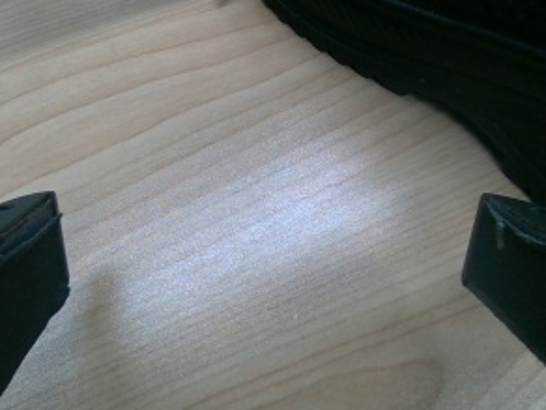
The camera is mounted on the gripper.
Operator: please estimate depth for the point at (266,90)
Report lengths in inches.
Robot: Roughly 5.5 in.
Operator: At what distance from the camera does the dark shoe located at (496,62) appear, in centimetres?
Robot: Roughly 11.5 cm.
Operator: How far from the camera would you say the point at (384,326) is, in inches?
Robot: Roughly 4.4 in.
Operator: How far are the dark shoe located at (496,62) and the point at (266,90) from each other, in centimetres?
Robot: Roughly 6.7 cm.
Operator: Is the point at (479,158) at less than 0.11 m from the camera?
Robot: Nope.
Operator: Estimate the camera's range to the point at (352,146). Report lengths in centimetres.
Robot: Roughly 13.3 cm.
